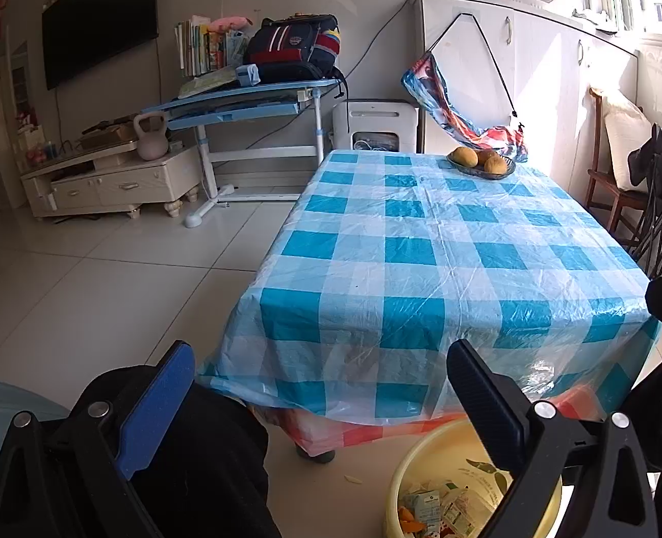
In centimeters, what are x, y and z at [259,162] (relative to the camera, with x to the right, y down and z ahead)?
(-38.6, -57.7, 161.6)

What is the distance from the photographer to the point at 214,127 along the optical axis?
148.7cm

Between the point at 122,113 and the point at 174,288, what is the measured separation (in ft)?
4.596

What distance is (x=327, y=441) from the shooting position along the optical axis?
37.4cm

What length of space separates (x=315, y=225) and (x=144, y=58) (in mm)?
1813

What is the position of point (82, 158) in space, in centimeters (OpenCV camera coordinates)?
(-143.7, -62.6, 131.1)

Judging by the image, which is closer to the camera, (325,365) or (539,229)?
(325,365)

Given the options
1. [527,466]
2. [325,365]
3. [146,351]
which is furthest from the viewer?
[146,351]

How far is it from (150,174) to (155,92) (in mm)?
588

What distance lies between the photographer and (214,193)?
152.5cm

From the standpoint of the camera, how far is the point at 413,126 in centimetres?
117.4

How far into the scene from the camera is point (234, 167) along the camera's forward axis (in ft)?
5.416

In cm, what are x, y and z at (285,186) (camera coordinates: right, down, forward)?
(-24.4, -44.3, 163.5)

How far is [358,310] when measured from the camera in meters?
0.268

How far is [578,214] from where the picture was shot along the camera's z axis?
396 millimetres

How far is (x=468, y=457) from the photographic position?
0.384 m

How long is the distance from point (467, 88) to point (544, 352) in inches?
46.15

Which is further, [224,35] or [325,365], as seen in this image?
[224,35]

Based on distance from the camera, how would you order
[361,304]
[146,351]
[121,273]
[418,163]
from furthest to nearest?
[121,273] → [146,351] → [418,163] → [361,304]

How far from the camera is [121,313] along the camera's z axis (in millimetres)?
888

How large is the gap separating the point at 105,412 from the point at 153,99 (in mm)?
1973

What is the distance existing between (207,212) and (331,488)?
1364mm

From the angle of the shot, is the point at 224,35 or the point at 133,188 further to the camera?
the point at 133,188
